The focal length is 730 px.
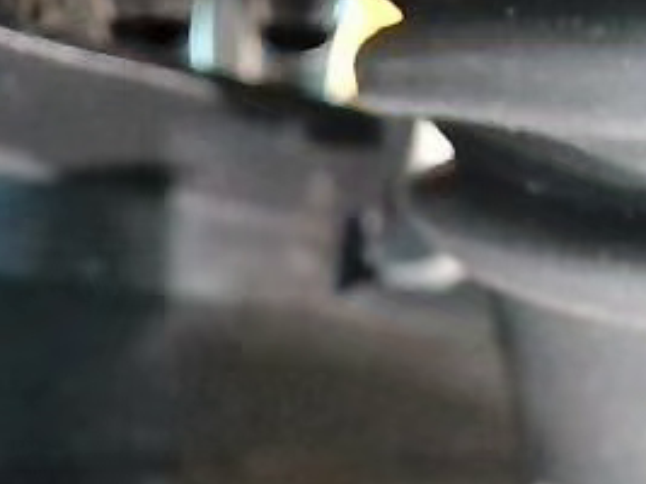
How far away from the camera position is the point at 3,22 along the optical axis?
0.356 ft

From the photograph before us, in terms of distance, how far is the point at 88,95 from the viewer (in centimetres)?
11.3

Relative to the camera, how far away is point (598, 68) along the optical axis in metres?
0.068

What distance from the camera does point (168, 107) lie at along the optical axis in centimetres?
11.6

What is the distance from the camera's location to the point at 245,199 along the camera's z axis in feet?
0.424

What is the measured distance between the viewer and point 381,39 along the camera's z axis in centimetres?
7.4

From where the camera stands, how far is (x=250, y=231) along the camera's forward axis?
13.9cm
